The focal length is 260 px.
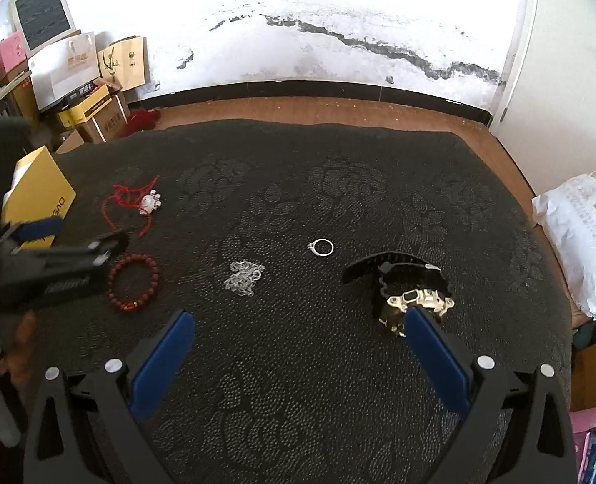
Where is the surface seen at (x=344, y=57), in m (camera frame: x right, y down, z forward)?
(0.254, -1.019, 1.122)

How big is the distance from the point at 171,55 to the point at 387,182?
5.214 feet

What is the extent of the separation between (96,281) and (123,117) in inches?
63.50

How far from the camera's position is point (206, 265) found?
22.2 centimetres

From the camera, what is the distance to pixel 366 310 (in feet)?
0.64

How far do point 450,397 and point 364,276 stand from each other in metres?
0.15

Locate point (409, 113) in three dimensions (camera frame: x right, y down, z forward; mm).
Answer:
(646, -745, 1250)

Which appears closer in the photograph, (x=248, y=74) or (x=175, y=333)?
(x=175, y=333)

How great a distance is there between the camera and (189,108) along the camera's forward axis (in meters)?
1.34

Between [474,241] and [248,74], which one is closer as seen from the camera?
[474,241]

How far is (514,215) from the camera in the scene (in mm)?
251

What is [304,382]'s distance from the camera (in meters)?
0.17

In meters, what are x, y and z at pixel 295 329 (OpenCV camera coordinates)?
(-0.002, 0.067, 0.189)

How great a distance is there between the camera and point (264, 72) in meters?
1.23

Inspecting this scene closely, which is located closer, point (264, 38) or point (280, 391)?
point (280, 391)

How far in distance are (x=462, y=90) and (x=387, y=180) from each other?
1522 millimetres

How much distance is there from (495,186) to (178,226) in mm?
419

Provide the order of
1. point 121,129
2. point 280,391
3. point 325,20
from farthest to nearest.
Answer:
point 121,129 > point 325,20 > point 280,391

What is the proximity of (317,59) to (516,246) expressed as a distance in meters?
1.38

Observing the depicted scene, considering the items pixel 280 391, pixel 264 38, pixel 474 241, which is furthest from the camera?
pixel 264 38

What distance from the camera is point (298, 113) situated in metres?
1.22

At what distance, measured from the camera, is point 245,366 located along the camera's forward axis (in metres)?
0.17

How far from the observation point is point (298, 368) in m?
0.17
